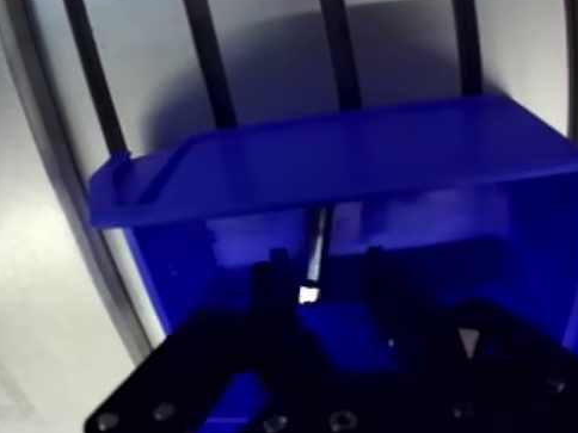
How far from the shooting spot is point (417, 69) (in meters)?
0.165

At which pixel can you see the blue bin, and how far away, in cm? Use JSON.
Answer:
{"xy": [363, 141], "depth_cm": 14.3}

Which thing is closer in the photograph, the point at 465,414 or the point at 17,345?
the point at 465,414

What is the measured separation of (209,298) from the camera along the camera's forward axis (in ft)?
0.677

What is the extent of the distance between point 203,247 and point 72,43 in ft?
0.347

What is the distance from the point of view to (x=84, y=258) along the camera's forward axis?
0.204 m

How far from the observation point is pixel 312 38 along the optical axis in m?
0.162

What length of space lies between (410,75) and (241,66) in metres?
0.065

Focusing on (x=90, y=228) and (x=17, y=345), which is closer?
(x=90, y=228)

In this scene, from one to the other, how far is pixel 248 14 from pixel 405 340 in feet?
0.410

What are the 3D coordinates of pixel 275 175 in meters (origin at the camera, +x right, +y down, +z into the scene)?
(-0.004, -0.011, 0.130)

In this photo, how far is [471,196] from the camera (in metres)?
0.186

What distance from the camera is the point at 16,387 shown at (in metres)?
0.263

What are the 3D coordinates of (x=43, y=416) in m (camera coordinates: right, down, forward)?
(-0.177, 0.148, 0.277)

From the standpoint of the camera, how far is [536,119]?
0.134 meters

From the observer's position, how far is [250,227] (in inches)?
7.84

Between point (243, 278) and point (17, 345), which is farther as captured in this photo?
point (17, 345)

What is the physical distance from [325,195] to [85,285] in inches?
6.03
